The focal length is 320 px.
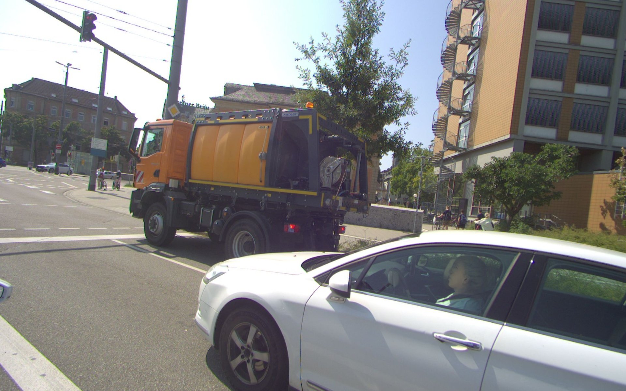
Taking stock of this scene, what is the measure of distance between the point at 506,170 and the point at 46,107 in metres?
92.3

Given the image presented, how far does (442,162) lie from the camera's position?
3395 cm

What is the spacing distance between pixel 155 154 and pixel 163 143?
0.41m

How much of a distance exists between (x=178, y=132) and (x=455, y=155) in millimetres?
33867

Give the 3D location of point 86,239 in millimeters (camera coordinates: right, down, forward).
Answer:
(-5223, 787, 7377)

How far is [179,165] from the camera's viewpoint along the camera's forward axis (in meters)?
7.93

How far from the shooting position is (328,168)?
5924 mm

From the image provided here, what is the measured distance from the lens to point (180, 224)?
750cm

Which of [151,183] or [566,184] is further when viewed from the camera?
[566,184]

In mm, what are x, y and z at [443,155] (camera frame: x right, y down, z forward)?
(13618, -4992, 33930)

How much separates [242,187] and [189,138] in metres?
2.88

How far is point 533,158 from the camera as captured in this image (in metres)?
23.1

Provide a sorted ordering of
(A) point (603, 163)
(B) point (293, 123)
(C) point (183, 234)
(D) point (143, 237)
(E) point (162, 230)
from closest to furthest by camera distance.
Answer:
(B) point (293, 123) → (E) point (162, 230) → (D) point (143, 237) → (C) point (183, 234) → (A) point (603, 163)

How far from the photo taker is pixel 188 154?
318 inches

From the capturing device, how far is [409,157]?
296 inches

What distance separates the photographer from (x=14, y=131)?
64.2 m

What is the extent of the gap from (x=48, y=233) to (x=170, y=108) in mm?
7141

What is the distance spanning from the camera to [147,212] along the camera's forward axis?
795 cm

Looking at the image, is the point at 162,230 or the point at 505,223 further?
the point at 505,223

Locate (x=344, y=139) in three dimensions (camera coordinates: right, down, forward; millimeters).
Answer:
(654, -1348, 7017)

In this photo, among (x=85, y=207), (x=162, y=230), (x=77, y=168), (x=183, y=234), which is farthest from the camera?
(x=77, y=168)

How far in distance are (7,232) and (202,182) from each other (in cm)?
443

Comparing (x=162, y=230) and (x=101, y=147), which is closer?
(x=162, y=230)
